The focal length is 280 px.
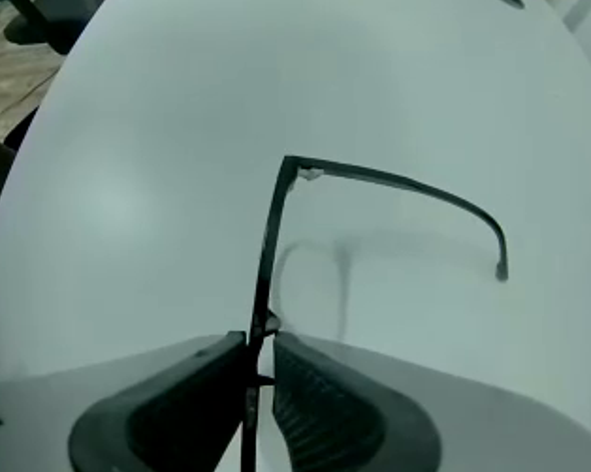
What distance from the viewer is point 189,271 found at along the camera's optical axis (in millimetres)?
142

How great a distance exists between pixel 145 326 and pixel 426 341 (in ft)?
0.486

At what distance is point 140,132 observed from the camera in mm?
156

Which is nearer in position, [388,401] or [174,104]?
[388,401]

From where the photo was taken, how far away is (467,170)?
17.7 cm

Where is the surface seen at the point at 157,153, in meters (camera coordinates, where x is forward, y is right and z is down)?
(0.154, -0.084, -0.049)

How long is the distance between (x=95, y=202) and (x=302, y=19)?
21.5cm

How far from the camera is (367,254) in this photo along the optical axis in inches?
6.16

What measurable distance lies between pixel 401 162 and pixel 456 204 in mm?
43

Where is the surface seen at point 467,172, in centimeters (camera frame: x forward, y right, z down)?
(17.6, 11.7, -4.0)

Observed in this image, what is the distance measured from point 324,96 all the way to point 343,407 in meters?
0.175

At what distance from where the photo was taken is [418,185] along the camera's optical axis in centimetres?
16.9

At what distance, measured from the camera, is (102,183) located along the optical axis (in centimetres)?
14.6

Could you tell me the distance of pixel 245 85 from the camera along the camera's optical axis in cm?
17.3

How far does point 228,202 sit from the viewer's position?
15.3cm

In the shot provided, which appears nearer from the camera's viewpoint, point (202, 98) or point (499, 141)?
point (202, 98)

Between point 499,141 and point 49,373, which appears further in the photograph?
point 499,141
